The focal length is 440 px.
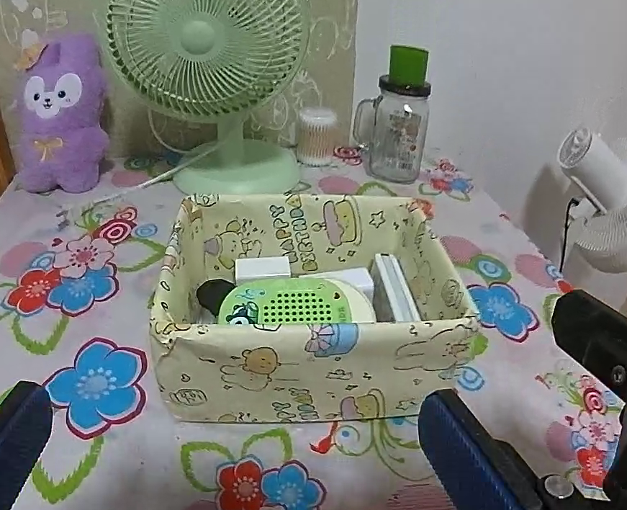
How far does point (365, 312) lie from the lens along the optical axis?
31.5 centimetres

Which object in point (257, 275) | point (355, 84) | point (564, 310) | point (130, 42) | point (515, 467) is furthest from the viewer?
point (355, 84)

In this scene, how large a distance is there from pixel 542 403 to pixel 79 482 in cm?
35.5

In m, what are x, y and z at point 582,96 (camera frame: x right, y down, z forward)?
(0.594, -0.329, 0.781)

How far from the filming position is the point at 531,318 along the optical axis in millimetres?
403

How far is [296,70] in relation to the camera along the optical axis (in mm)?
438

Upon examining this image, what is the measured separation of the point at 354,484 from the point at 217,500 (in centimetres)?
8.8

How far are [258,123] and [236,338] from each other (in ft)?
1.661

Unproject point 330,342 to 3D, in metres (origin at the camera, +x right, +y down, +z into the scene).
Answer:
(0.010, 0.047, 0.239)

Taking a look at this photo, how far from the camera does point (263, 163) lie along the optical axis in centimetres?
58.2

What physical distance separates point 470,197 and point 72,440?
0.561 meters

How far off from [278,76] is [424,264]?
0.819 feet

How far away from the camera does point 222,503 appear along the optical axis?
0.239 m

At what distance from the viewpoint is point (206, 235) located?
1.190ft

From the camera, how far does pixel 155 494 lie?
9.28 inches

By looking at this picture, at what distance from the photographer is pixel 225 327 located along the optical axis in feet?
0.758

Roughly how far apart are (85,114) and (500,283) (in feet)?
1.789

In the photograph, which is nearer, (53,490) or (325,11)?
(53,490)

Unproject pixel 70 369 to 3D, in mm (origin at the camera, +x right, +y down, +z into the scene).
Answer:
(-190, 93, 305)

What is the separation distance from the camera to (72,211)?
19.36 inches

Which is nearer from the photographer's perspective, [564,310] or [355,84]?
[564,310]

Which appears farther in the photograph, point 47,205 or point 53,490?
point 47,205

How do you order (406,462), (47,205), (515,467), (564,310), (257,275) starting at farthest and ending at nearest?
(47,205), (257,275), (406,462), (564,310), (515,467)
